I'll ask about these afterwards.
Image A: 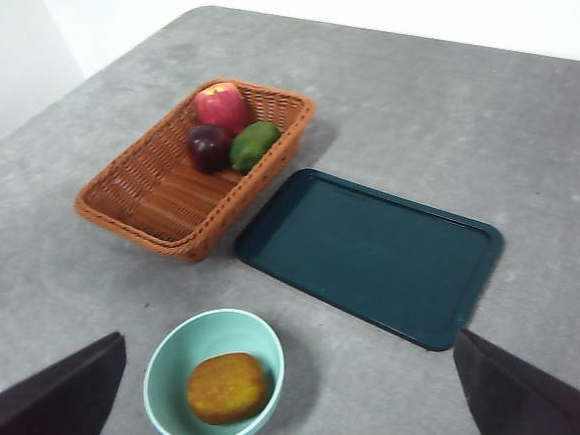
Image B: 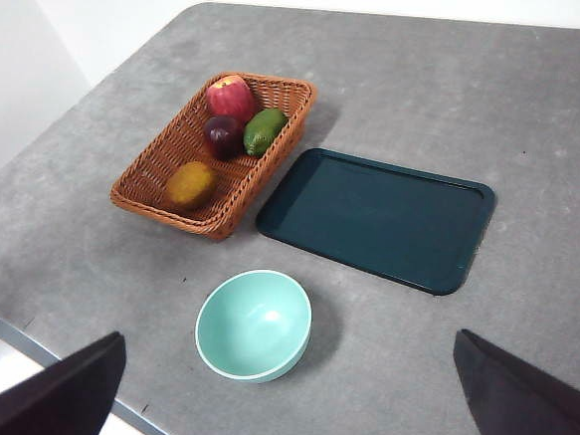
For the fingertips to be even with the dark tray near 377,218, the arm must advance 16.6in.
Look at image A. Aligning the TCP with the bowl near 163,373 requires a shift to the left.
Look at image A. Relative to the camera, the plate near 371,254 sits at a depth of 19.4in.
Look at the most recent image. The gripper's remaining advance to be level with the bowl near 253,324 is 12.6in.
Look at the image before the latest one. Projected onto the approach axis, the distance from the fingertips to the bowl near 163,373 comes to 9.0in.
